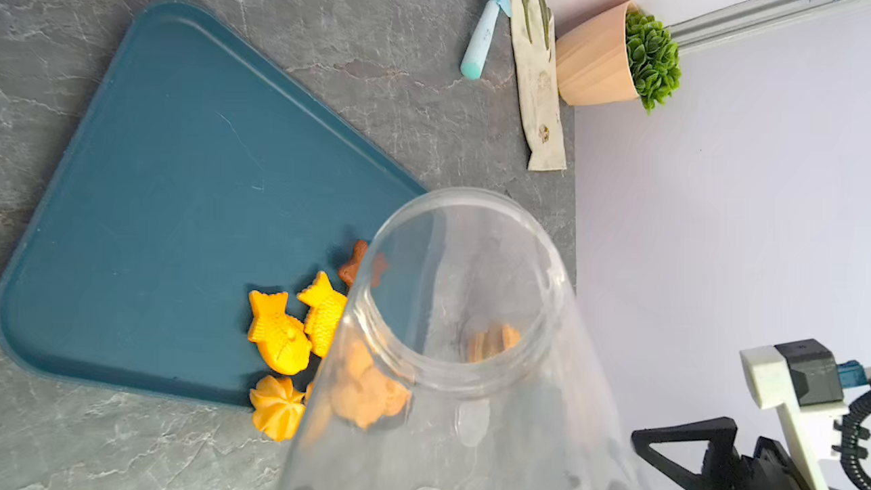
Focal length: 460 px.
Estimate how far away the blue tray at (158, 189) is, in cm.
27.7
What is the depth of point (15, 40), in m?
0.227
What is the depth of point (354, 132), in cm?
38.4
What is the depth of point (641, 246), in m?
0.787
